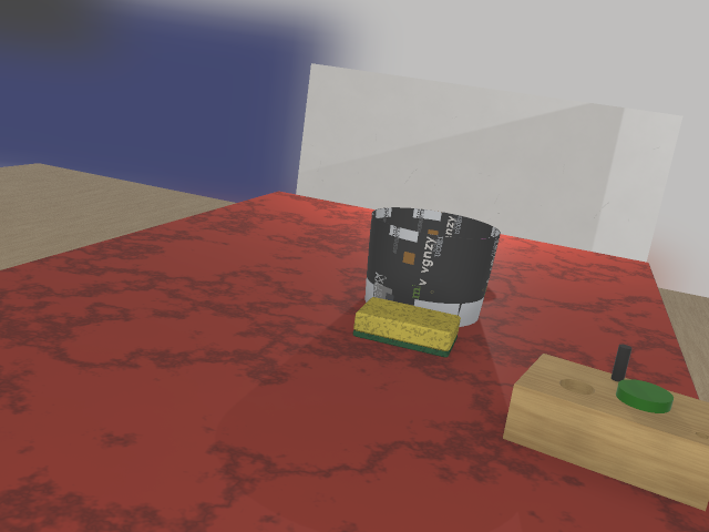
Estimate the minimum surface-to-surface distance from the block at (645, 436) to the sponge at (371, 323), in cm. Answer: ~10.4 cm
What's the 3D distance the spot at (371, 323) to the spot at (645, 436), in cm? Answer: ~29.5 cm
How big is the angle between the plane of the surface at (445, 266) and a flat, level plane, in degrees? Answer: ~87 deg
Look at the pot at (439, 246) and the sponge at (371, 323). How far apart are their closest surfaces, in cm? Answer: ~1.3 cm
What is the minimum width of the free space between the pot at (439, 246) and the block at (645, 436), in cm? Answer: ~17.7 cm
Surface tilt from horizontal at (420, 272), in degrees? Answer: ~86 deg
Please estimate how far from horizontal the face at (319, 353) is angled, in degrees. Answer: ~0 deg
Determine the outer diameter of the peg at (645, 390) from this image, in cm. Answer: ~4.1 cm
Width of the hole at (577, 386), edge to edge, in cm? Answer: ~2.7 cm
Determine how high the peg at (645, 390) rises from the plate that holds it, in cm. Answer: ~0.9 cm
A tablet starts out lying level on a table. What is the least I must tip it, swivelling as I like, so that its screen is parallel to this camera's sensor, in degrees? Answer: ~75 deg
